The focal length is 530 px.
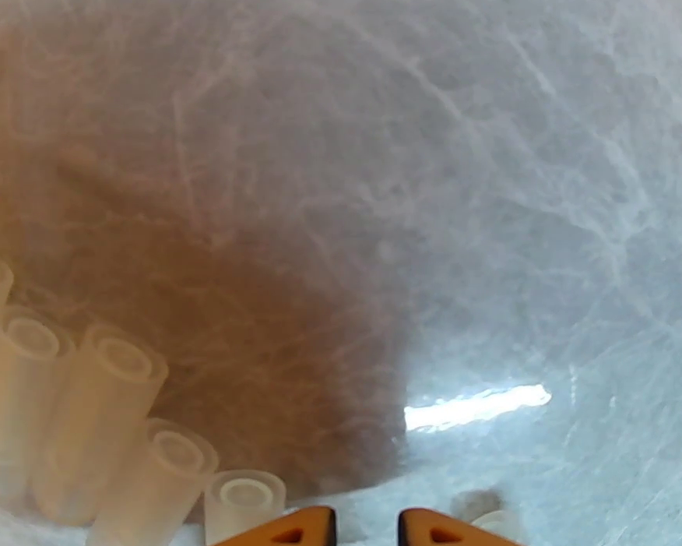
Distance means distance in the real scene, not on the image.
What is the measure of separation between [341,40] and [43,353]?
6.9cm

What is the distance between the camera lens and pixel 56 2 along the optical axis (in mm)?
68

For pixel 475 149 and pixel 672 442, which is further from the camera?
pixel 672 442

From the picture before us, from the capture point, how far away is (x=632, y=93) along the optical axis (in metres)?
0.093

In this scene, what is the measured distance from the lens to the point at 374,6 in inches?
3.12

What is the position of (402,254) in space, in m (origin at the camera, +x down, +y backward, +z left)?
(-0.003, -0.091, -0.011)

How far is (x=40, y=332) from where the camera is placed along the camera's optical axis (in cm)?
7.2

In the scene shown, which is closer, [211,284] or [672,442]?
[211,284]

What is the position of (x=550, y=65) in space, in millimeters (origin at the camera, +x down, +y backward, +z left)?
(-39, -88, -40)

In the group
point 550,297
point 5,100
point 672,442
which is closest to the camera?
point 5,100

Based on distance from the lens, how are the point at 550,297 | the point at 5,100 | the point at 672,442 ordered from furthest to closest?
the point at 672,442 > the point at 550,297 > the point at 5,100

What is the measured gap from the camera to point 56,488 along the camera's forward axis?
75mm

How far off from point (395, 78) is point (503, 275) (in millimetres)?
42

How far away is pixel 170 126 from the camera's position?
0.078 metres

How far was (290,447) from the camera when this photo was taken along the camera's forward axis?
97 millimetres

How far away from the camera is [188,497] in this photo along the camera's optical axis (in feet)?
0.275

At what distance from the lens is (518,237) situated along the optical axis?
9.5cm

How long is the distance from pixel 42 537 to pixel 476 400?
0.102 metres

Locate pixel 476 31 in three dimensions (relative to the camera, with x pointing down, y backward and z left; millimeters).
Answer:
(-43, -84, -24)

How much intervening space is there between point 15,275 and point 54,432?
0.092ft

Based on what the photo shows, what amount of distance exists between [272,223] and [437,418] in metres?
0.051

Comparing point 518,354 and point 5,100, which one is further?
point 518,354
